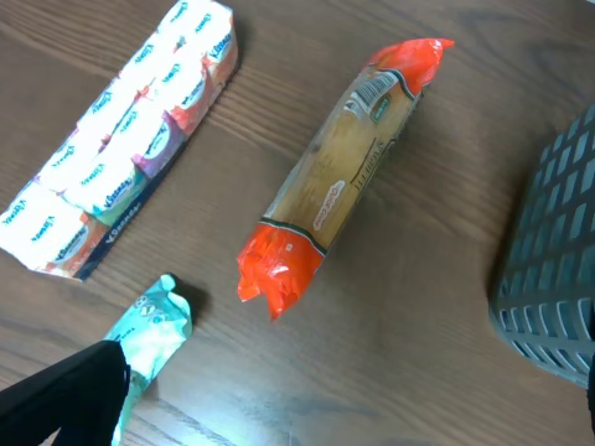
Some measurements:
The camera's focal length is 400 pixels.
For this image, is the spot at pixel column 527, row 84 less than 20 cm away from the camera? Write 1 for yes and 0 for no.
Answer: 0
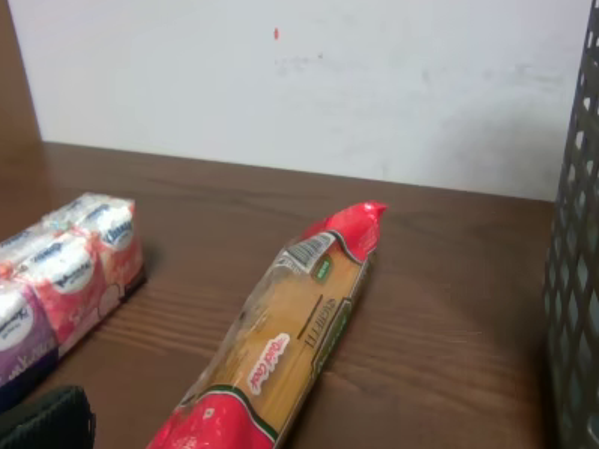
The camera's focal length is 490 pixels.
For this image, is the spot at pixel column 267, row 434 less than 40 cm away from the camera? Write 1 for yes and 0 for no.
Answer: 1
